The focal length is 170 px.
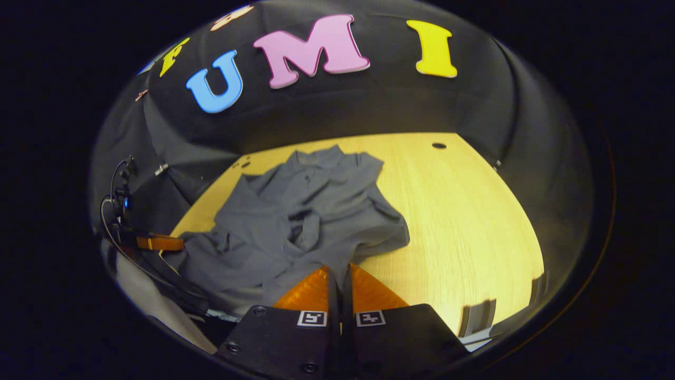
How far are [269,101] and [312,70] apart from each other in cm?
21.4

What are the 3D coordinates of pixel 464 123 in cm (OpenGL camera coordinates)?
(55.0, 35.0, -52.2)

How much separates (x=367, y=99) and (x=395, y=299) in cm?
63.8

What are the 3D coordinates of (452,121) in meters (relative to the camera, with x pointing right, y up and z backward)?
(0.482, 0.349, -0.537)

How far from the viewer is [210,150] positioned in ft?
2.32

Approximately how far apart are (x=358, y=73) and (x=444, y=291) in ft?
2.25

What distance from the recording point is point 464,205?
1.076ft

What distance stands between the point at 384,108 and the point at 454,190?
1.365 feet

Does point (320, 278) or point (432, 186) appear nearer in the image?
point (320, 278)

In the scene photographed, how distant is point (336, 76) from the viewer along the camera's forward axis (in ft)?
1.44

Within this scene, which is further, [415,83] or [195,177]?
[195,177]

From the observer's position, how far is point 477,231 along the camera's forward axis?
0.26 m

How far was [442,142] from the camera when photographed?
558 millimetres

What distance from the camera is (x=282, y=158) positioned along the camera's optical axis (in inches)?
26.25

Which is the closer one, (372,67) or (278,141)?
(372,67)

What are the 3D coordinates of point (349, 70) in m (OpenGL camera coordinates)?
(0.038, 0.456, -0.411)

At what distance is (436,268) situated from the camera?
0.24 m

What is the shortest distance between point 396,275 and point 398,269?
0.01 meters

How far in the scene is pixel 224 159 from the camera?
0.78 m

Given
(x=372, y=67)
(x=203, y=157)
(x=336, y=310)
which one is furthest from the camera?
(x=203, y=157)

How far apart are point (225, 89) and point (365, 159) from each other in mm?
642

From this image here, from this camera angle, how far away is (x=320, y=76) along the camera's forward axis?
1.447 ft

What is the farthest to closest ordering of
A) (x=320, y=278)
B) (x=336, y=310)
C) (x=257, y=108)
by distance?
(x=257, y=108) > (x=320, y=278) > (x=336, y=310)
